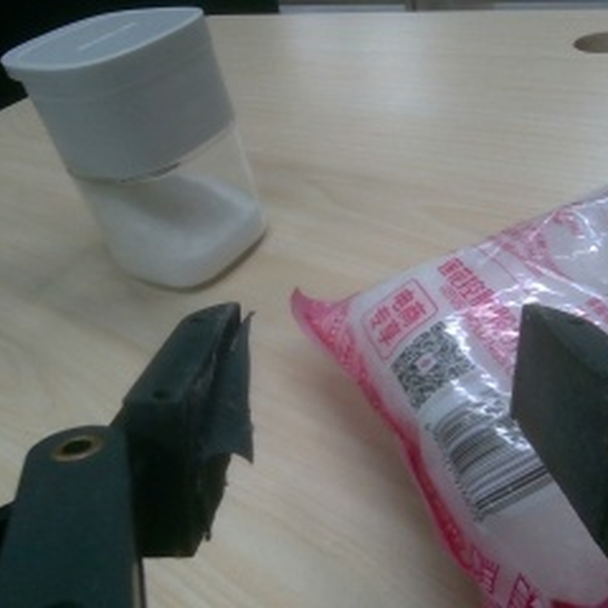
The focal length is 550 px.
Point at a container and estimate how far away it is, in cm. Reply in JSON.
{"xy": [117, 74], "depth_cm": 21.7}
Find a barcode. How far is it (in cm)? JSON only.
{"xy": [495, 464], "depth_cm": 13.1}
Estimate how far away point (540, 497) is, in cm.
12.6
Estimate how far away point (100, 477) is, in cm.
6.0
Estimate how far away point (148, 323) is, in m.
0.27
